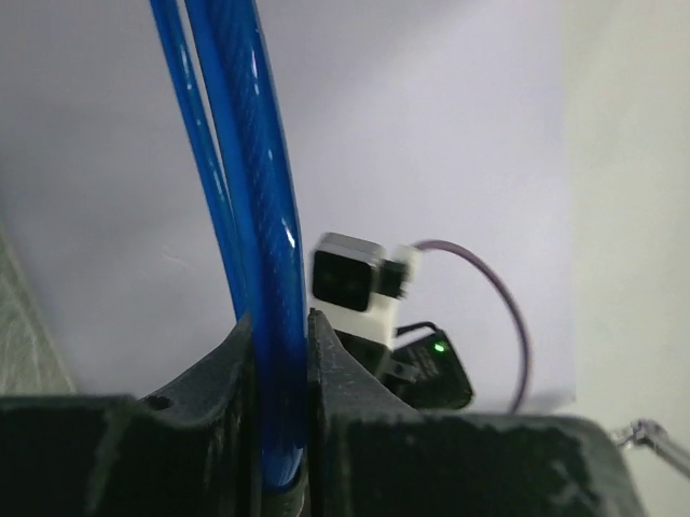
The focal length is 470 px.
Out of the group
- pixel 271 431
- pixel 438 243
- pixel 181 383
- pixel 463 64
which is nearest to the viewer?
pixel 181 383

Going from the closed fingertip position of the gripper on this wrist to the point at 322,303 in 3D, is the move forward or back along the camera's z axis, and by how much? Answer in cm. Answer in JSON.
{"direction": "forward", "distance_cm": 15.7}

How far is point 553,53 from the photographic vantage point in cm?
77.7

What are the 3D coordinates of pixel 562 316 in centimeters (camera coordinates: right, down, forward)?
(42.6, 11.4, 94.6)

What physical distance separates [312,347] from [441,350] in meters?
0.263

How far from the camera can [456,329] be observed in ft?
2.883

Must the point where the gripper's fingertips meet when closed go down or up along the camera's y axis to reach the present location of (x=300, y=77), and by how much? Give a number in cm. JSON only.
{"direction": "up", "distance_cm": 28.6}

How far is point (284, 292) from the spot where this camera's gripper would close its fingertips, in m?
0.057

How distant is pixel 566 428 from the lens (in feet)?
0.114

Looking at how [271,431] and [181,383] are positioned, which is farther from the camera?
[271,431]

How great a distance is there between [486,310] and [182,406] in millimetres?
868

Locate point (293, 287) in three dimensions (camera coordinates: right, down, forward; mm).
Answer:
(-10, 6, 94)

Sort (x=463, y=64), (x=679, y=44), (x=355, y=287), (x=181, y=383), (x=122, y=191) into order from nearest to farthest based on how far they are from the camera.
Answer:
(x=181, y=383) < (x=355, y=287) < (x=122, y=191) < (x=463, y=64) < (x=679, y=44)

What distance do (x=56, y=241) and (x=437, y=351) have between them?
596 mm

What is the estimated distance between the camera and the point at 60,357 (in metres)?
0.663

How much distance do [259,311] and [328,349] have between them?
0.019 metres

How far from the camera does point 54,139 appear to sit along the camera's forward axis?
632 mm

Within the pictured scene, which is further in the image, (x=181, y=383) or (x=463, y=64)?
(x=463, y=64)

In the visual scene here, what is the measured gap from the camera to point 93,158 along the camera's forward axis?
25.52 inches

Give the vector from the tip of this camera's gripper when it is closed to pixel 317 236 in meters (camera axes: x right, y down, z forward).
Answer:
(-0.028, -0.054, 0.601)

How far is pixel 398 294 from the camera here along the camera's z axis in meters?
0.300

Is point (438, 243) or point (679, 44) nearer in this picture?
point (438, 243)

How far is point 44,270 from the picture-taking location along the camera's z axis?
2.194 feet

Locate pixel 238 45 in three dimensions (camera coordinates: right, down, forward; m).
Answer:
(-0.018, -0.036, 0.077)

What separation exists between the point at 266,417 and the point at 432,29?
2.401 ft

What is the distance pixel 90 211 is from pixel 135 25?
10.71 inches

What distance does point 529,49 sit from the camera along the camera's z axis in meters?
0.763
